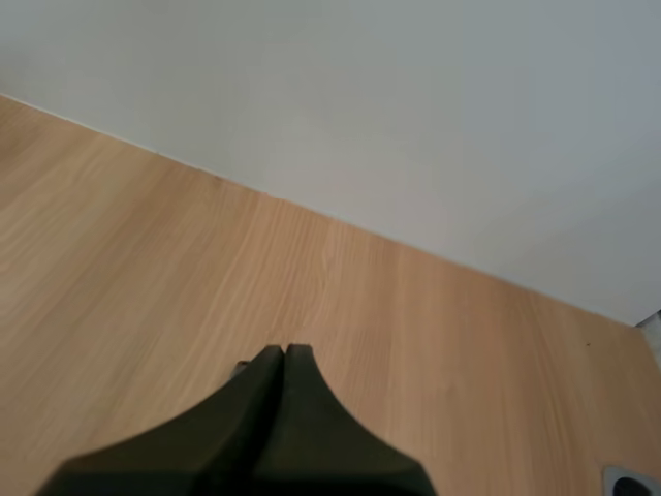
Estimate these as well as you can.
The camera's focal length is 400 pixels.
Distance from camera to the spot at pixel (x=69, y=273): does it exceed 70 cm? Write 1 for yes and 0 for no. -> 0
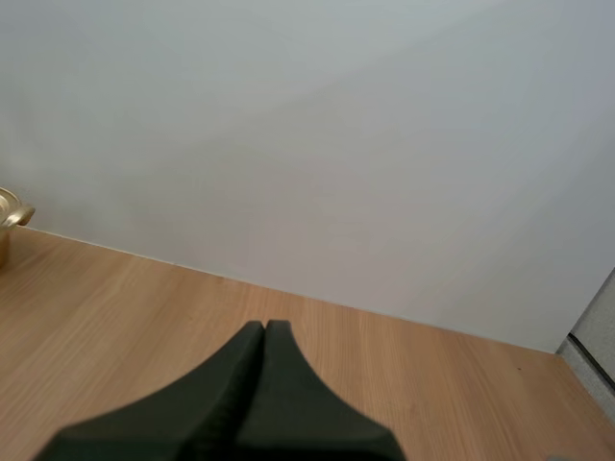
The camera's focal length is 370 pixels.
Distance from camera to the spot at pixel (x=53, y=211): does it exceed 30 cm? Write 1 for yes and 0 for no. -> 1
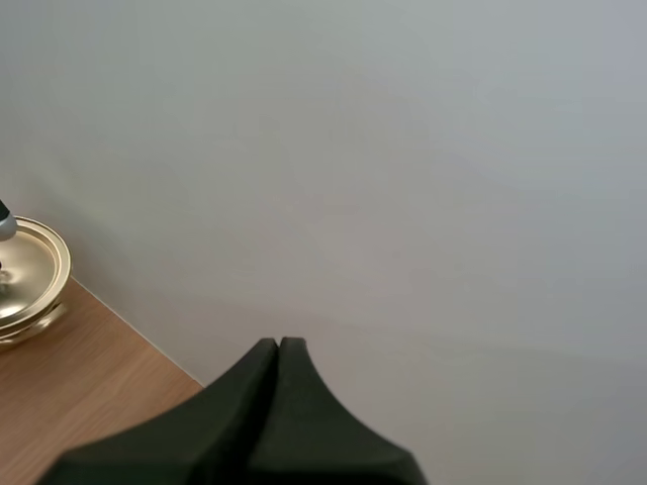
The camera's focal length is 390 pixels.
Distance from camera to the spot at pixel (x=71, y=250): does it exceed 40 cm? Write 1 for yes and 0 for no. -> 1
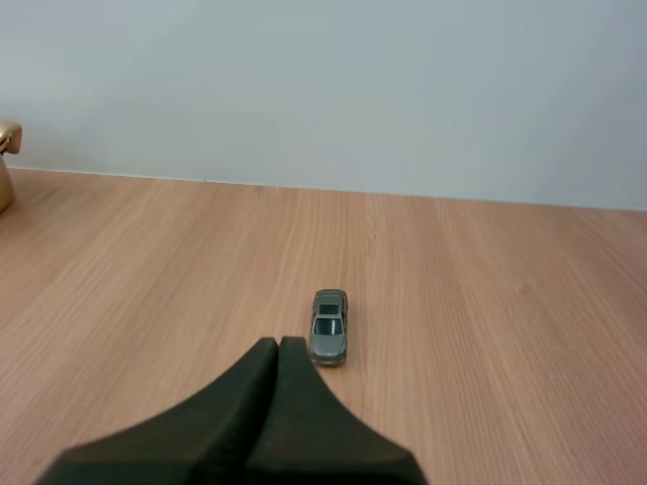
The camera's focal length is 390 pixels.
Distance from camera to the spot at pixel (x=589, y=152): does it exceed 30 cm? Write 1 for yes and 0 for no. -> 1
